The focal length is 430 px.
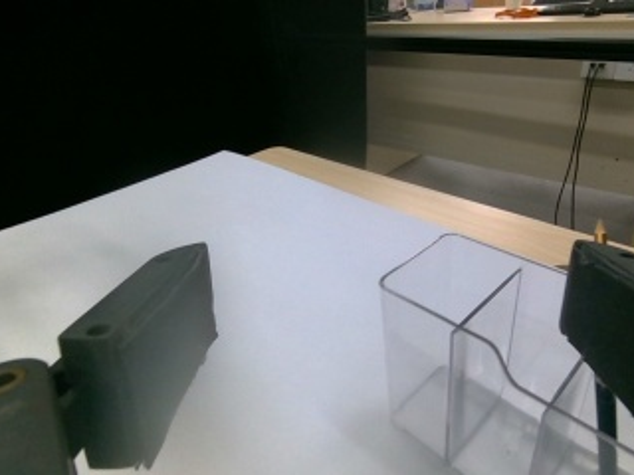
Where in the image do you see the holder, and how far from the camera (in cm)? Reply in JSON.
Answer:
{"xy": [466, 337], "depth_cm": 16.7}

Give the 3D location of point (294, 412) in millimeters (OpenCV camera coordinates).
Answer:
(-13, 108, 266)

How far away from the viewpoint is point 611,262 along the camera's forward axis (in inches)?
3.02

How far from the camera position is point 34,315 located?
388 millimetres

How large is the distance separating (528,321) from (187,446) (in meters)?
0.204

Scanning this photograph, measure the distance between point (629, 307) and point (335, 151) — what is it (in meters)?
1.605

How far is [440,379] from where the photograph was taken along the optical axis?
0.633 ft

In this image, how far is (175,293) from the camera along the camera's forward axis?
7.5cm

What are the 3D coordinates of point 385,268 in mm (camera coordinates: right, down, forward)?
(62, 27, 382)

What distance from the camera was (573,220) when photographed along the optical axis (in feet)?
4.743

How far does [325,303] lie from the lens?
0.353 m

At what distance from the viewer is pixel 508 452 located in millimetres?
178

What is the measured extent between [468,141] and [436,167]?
357mm

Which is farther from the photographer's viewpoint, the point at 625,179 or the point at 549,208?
the point at 549,208

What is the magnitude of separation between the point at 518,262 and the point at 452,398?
7.3 centimetres

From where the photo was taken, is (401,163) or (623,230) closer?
(623,230)

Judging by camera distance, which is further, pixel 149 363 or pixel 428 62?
pixel 428 62

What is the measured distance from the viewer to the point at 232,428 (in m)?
0.263
